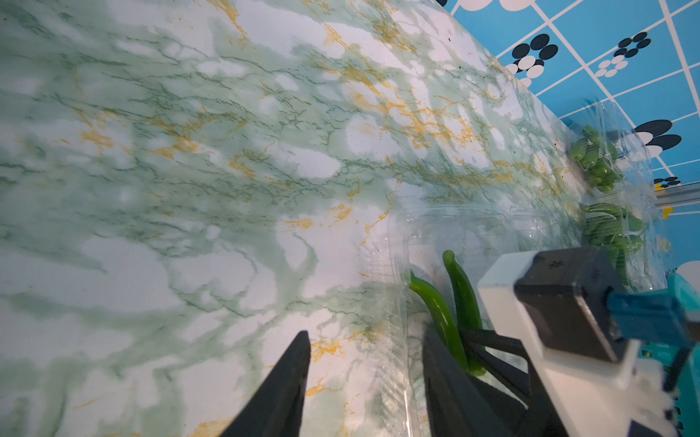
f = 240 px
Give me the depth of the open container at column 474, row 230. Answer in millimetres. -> 279 millimetres.
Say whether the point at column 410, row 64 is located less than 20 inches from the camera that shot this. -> Yes.
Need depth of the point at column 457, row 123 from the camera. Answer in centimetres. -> 30.9 centimetres.
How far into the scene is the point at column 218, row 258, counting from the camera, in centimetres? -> 15.2 centimetres.
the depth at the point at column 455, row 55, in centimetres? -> 34.2 centimetres.
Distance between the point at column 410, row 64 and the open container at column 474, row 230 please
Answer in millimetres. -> 196 millimetres.
